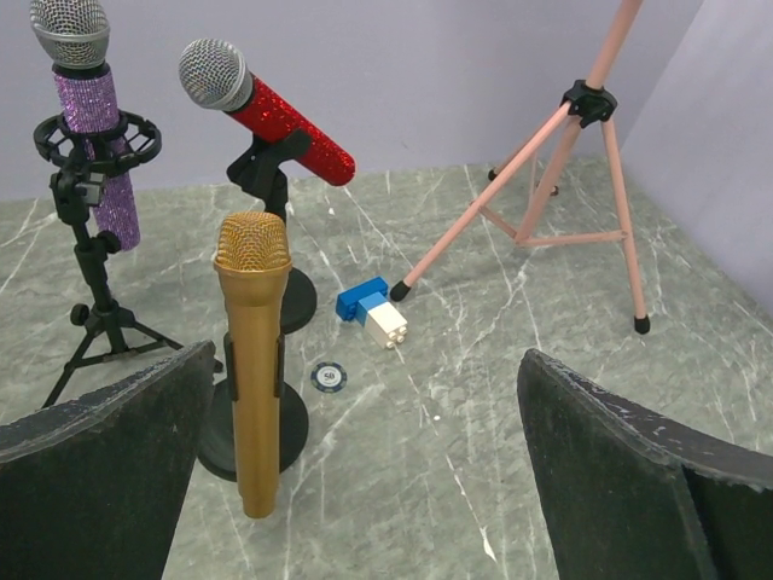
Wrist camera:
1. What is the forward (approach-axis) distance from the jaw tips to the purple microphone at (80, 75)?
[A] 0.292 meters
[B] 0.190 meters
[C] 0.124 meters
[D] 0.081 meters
[A] 0.292 meters
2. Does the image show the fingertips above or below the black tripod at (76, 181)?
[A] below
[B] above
[A] below
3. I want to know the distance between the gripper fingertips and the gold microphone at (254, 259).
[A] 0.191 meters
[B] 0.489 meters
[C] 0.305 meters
[A] 0.191 meters
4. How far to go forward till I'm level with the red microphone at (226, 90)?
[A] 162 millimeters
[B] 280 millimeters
[B] 280 millimeters
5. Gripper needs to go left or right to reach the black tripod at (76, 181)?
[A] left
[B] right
[A] left
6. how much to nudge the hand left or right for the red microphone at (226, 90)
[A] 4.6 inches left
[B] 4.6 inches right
[A] 4.6 inches left
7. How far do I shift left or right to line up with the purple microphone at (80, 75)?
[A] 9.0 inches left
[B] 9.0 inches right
[A] 9.0 inches left
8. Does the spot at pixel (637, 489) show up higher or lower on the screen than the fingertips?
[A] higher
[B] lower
[B] lower
